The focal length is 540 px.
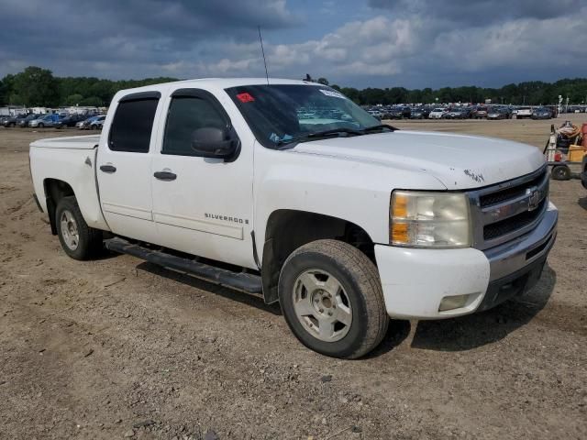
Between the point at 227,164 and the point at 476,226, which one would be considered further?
the point at 227,164

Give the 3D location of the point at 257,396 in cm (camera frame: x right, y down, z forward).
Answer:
(-22, 107, 325)

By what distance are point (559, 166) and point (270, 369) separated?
34.2 feet

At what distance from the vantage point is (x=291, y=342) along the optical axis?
3.95 metres

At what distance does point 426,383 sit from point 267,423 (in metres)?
1.04

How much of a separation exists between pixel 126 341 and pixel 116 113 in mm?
2310

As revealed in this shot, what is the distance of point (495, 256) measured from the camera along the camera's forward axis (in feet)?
10.4

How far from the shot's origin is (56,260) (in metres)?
6.34

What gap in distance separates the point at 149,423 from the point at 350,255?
1539 mm

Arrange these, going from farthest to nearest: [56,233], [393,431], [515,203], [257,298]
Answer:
1. [56,233]
2. [257,298]
3. [515,203]
4. [393,431]

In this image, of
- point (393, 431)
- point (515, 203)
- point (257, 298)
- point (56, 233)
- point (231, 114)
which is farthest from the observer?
point (56, 233)

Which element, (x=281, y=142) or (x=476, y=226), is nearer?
(x=476, y=226)

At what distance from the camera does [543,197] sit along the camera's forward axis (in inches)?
156

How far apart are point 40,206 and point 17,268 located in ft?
2.86

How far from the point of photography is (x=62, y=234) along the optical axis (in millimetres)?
6324

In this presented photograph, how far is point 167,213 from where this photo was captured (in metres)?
4.54

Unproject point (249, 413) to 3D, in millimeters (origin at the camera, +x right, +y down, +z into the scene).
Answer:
(-255, 1114, 3078)

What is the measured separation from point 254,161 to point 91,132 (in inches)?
1574

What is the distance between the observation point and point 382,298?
334 cm

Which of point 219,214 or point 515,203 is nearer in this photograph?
point 515,203

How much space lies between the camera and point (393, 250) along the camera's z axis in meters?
3.15

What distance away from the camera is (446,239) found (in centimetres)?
309

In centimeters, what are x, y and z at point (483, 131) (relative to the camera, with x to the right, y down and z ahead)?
(1185, -551, 3338)
